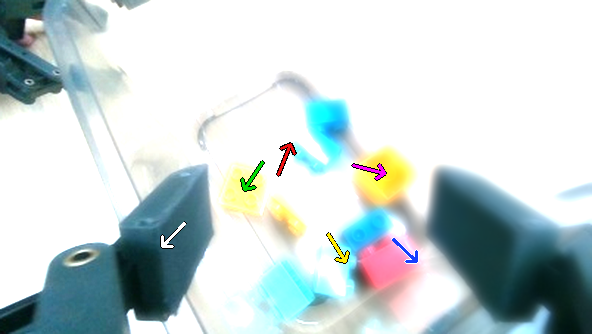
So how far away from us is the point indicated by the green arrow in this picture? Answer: 23.3 cm
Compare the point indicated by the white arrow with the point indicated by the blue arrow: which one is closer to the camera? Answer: the point indicated by the white arrow
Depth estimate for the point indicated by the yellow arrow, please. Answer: 20.6 cm
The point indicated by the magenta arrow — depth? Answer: 23.2 cm
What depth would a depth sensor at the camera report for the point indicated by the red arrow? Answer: 26.0 cm
